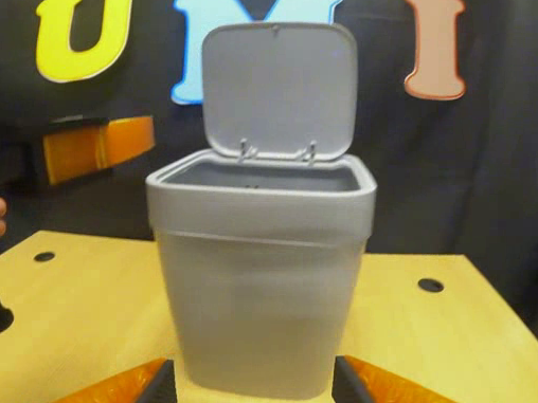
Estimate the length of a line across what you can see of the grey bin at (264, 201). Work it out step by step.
Actual size: about 18.1 cm
Edges: (149, 207), (373, 212)
Size in pixels = sqrt((373 - 149)^2 + (212 - 207)^2) = 224 px
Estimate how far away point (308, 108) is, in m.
0.402
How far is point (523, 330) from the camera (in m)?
0.410
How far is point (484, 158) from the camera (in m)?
0.647
